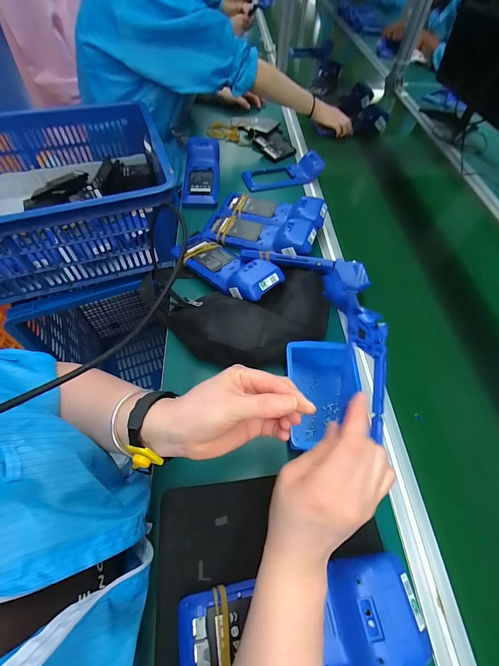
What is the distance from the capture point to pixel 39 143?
682mm

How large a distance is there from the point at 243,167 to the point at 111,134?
0.34 meters

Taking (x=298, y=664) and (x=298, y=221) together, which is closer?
(x=298, y=664)

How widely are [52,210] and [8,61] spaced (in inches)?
77.03

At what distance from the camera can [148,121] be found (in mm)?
679

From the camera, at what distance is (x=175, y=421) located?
0.25 m

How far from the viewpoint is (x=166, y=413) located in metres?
0.26

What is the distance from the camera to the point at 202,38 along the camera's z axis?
654mm

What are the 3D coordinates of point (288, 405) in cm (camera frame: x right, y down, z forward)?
(3.2, 5.9, 24.0)

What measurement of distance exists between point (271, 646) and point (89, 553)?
0.14 m

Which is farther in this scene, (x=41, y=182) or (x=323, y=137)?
(x=323, y=137)

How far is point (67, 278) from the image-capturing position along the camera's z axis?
1.949 feet

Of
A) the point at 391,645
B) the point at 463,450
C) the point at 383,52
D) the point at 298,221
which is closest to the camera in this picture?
the point at 391,645

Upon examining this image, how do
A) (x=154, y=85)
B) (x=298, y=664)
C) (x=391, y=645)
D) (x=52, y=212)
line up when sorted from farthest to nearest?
1. (x=154, y=85)
2. (x=52, y=212)
3. (x=391, y=645)
4. (x=298, y=664)

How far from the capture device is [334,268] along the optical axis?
484 millimetres

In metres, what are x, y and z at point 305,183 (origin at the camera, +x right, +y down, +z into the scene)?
(0.141, -0.377, 0.747)

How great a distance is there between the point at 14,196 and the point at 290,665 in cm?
97.8

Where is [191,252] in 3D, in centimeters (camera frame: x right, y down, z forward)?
(-10.9, -15.1, 55.5)

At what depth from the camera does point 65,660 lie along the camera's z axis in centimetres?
18.4

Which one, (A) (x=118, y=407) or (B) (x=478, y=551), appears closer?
(A) (x=118, y=407)

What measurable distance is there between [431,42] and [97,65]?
56.85 inches

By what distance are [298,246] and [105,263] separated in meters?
0.39

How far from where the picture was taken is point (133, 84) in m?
0.71
